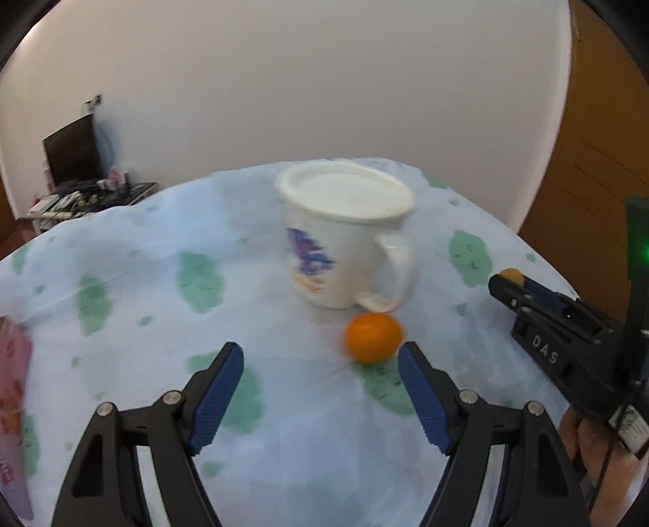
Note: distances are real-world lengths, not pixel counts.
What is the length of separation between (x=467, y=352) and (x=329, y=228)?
6.03 inches

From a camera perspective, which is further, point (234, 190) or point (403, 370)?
point (234, 190)

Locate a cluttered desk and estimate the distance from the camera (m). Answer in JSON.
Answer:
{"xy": [118, 196], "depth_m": 0.980}

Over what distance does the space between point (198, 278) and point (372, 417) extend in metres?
0.190

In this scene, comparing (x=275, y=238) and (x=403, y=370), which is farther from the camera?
(x=275, y=238)

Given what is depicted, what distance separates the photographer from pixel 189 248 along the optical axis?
0.223 meters

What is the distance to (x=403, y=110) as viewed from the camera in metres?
0.919

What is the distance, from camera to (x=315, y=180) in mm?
188

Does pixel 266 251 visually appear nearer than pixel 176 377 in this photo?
No

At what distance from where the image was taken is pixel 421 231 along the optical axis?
266 millimetres

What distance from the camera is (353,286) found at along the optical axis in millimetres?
190

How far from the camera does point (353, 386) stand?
160 mm

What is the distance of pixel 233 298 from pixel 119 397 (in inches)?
5.15

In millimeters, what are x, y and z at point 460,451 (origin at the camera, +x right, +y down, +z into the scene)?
(37, 49, 47)

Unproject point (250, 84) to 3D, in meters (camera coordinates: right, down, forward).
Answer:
(-0.316, -0.795, 0.887)

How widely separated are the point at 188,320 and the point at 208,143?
1.180 metres

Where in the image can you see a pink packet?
(10, 411)

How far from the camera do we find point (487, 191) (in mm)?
1092

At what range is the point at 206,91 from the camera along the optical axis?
89.8 cm

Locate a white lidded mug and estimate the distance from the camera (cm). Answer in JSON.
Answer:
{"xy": [346, 240], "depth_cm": 15.9}

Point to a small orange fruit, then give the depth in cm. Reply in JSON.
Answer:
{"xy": [373, 337], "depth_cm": 15.8}
